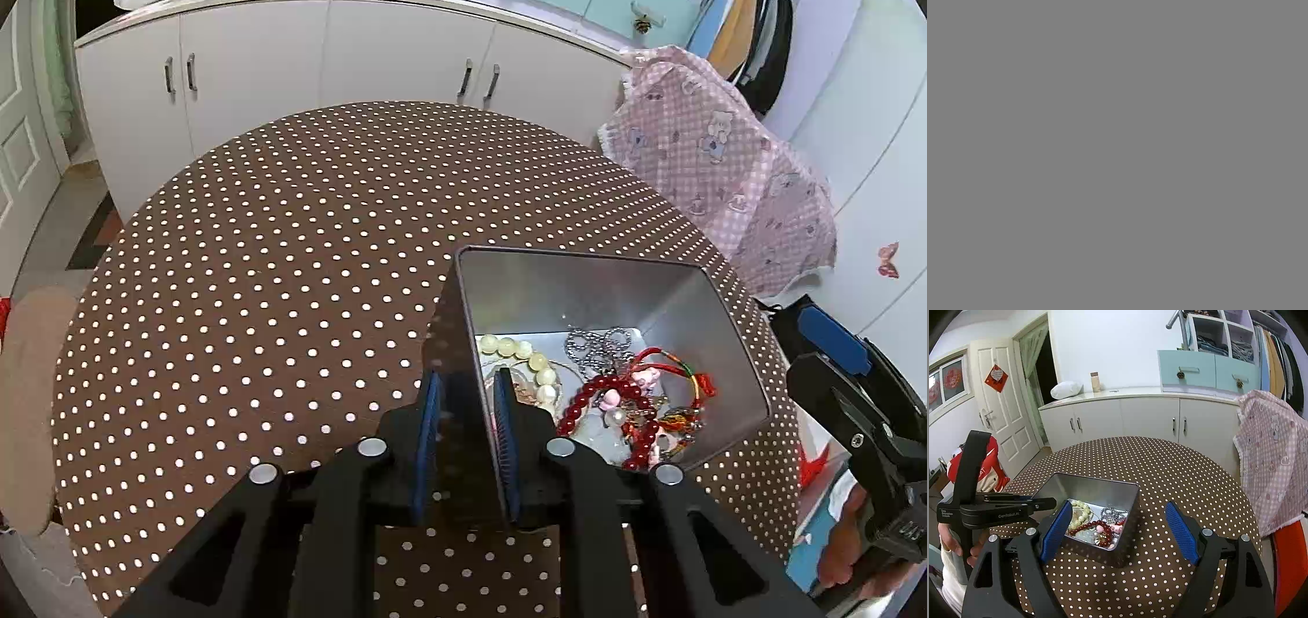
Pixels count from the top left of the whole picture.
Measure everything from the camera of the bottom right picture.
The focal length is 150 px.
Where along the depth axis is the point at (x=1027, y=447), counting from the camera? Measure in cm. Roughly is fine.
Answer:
About 187 centimetres.
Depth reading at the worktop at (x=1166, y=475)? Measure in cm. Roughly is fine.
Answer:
The worktop at (x=1166, y=475) sits about 28 centimetres away.
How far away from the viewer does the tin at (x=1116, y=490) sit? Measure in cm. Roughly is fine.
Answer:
Close to 20 centimetres.
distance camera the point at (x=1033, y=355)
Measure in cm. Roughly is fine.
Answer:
About 135 centimetres.
